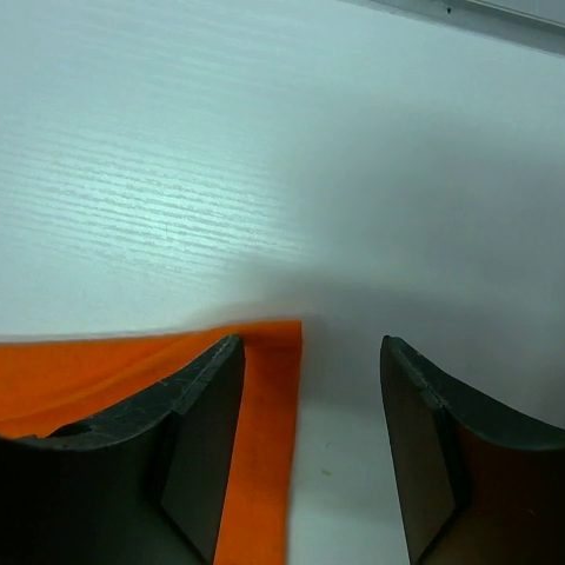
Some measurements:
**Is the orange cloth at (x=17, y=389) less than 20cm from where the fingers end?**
yes

